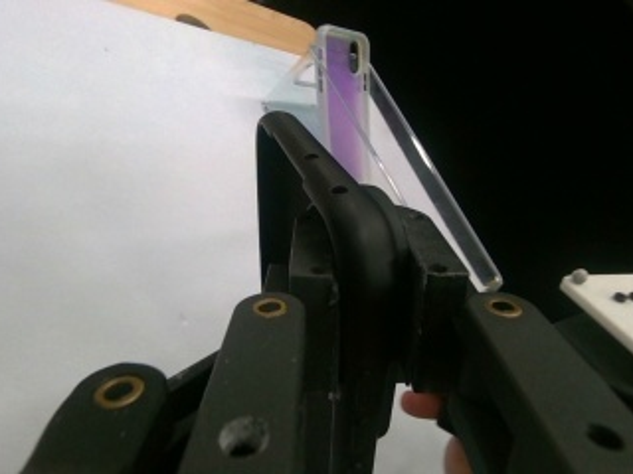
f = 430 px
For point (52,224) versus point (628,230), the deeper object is point (628,230).
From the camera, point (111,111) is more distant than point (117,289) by 53 mm.
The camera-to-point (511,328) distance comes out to 66 mm.
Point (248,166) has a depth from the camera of 341 mm.
